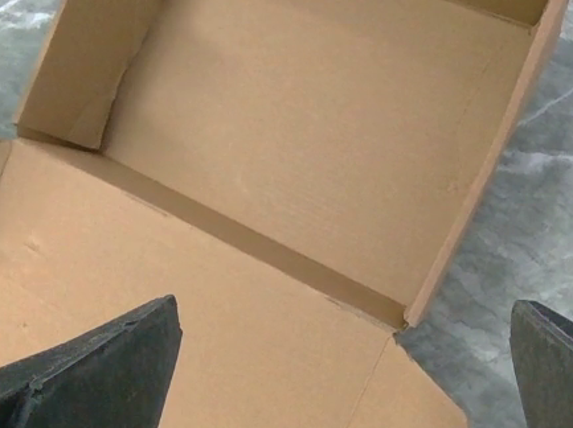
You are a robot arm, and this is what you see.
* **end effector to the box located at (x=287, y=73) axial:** 25 cm
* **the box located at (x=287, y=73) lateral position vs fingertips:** Left: 5 cm
